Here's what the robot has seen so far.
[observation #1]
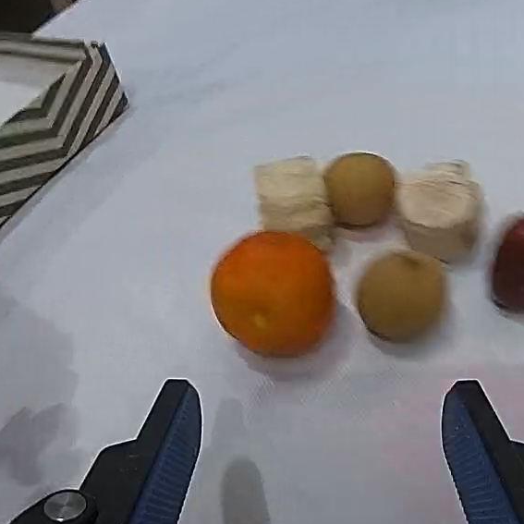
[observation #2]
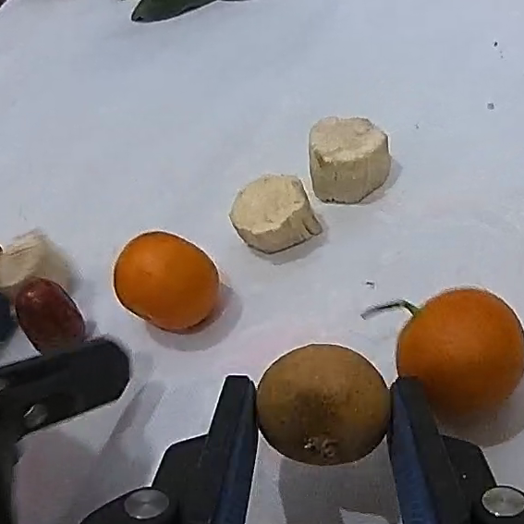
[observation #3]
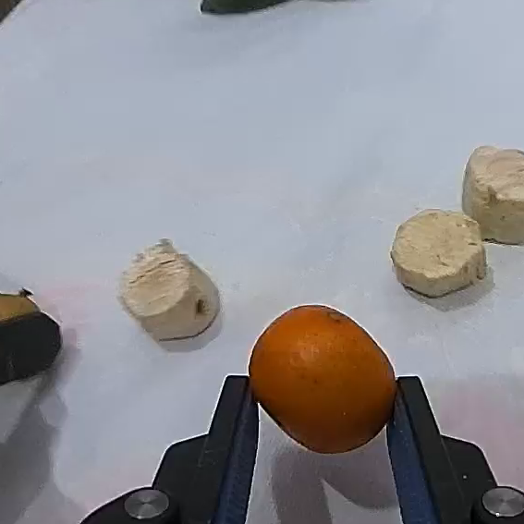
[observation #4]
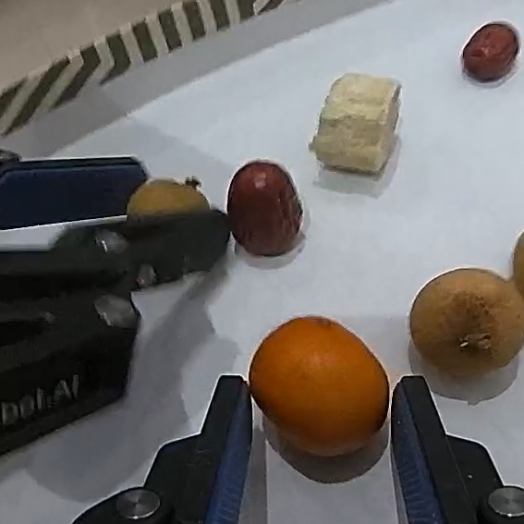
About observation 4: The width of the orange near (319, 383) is 26 millimetres.
